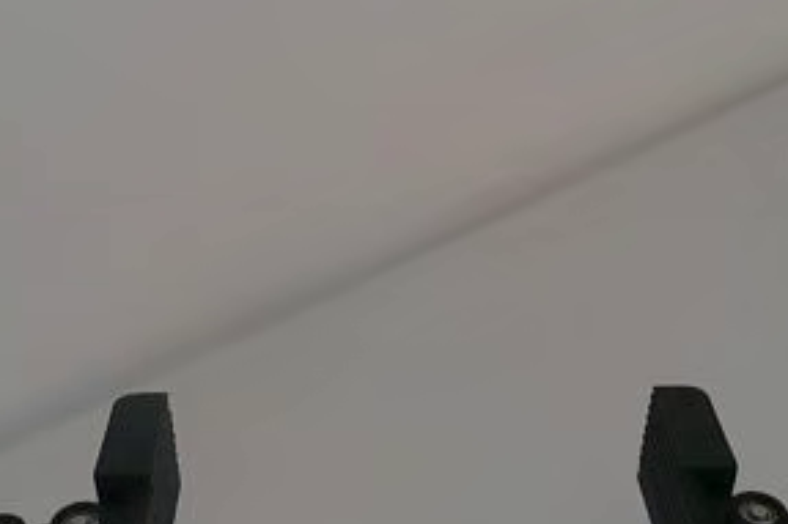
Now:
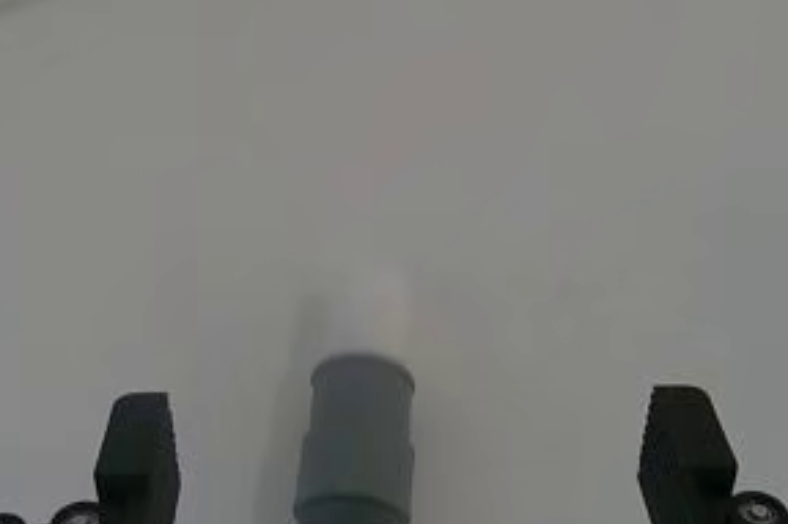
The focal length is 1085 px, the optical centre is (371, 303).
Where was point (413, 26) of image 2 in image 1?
[350, 419]
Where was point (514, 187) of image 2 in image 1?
out of view
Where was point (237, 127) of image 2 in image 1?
out of view
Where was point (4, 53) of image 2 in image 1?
out of view
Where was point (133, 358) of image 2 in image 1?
out of view
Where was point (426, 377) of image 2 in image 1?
out of view
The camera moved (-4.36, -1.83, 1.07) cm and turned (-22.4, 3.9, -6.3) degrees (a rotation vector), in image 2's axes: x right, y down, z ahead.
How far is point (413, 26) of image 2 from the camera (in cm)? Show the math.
Same point in image 1: (350, 419)
Lens distortion: small
Without the rotation = (350, 419) rotated by (22.4, -3.9, 6.3) degrees = (284, -21)
Parallax in x = 284 − 413 = -129 px
Pixels from centre = 284 − 371 = -87 px
Depth = (focal length × move right − pixels from centre × move ahead) / parallax = (1085 × (-4.36) − (-87) × 1.07) / (-129) = (-4730.6 − (-93.09)) / (-129) = -4637.51 / (-129) = 35.9 cm
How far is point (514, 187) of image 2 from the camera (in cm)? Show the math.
Same point in image 1: out of view, so can't triangulate
Depth by eye ≈ 31.9 cm
